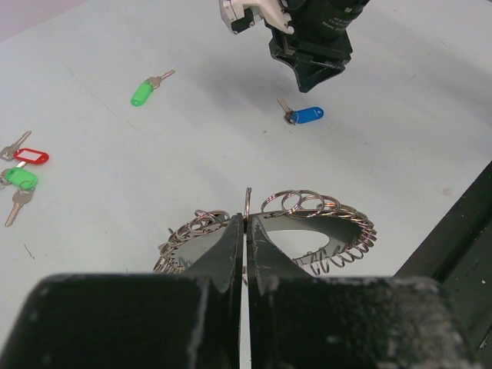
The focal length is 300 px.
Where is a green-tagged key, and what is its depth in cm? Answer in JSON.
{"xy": [19, 177], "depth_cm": 39.2}
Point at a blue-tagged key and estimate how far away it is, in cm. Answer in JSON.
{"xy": [310, 114], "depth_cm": 43.9}
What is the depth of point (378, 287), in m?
0.034
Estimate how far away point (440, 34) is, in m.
0.528
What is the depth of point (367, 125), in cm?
43.9
